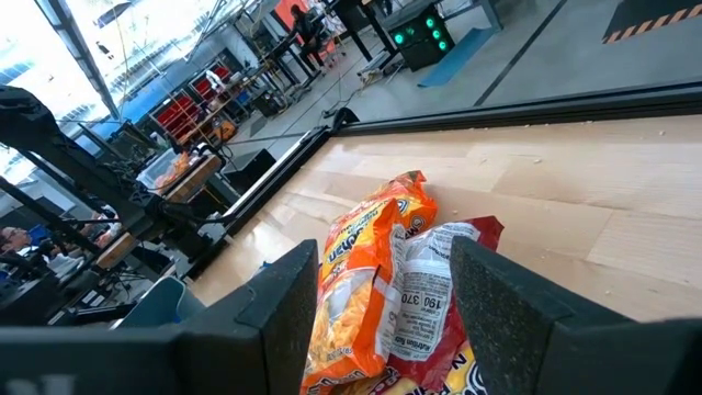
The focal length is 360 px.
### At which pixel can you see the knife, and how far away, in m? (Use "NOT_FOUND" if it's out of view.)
NOT_FOUND

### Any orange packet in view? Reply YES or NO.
YES

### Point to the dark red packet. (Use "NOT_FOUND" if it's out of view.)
[440, 296]

